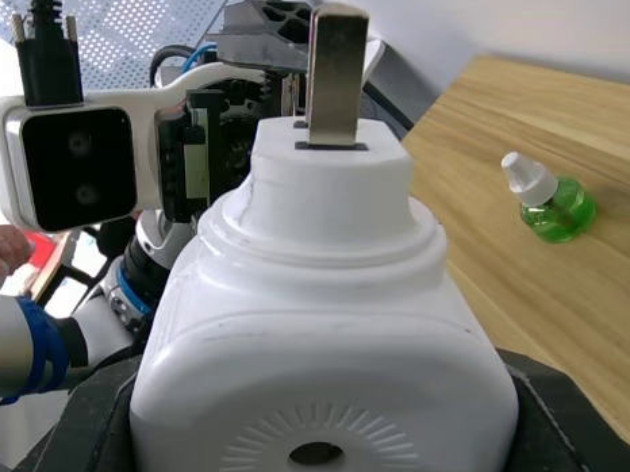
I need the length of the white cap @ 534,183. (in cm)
It's 4.4 cm long.

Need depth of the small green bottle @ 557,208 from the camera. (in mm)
Its depth is about 379 mm.

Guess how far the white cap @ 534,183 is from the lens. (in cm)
Close to 37.1 cm.

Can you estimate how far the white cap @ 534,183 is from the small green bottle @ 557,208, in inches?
My estimate is 1.1 in.

